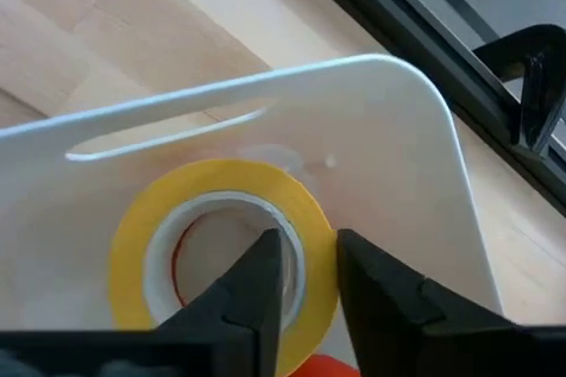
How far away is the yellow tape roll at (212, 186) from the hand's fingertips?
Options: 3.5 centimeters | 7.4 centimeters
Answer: 3.5 centimeters
